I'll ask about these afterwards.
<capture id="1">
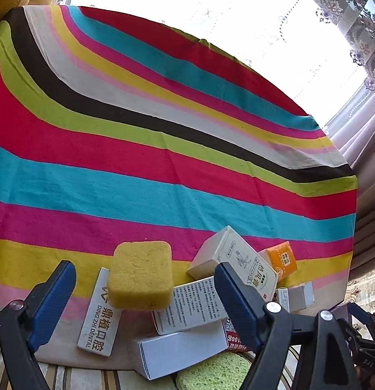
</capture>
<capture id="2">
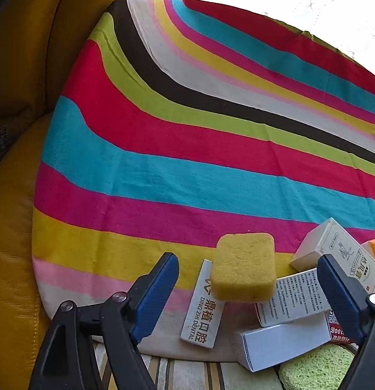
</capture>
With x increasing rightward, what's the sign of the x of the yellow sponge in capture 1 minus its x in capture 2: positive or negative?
Negative
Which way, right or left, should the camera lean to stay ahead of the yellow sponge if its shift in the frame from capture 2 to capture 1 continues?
Left
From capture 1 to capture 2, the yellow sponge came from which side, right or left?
Left
